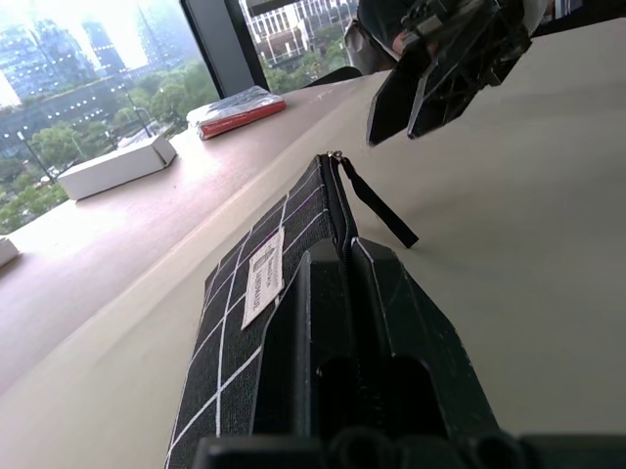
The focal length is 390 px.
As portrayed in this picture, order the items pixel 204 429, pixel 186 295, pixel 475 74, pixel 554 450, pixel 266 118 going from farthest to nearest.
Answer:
pixel 266 118 > pixel 186 295 > pixel 475 74 > pixel 204 429 > pixel 554 450

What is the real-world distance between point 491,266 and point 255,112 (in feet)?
1.779

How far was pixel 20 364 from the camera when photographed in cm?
28.2

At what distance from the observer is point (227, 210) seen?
15.30 inches

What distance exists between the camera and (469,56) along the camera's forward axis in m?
0.189

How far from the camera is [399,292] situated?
70 mm

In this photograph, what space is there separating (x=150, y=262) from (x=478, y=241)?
0.906 feet

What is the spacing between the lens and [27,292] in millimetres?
392

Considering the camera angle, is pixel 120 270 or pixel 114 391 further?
pixel 120 270

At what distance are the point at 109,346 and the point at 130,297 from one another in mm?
53

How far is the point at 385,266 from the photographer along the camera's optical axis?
0.077 meters

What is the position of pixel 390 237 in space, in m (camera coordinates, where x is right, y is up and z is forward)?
(0.048, 0.000, 0.237)

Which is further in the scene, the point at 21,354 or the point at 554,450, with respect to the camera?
the point at 21,354

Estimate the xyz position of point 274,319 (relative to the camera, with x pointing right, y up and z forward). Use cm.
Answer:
(-0.7, -1.5, 7.0)

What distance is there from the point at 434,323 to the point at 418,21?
0.674 ft

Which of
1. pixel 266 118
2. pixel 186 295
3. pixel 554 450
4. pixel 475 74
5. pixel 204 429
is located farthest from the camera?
pixel 266 118

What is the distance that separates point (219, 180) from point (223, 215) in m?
0.110

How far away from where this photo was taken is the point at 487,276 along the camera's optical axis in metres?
0.183

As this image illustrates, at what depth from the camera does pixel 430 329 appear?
65 mm

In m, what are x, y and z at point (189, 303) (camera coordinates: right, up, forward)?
(-0.086, -0.046, 0.273)

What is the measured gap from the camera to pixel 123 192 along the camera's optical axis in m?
0.563

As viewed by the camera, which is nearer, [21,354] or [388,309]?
[388,309]

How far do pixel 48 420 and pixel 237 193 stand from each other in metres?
0.256
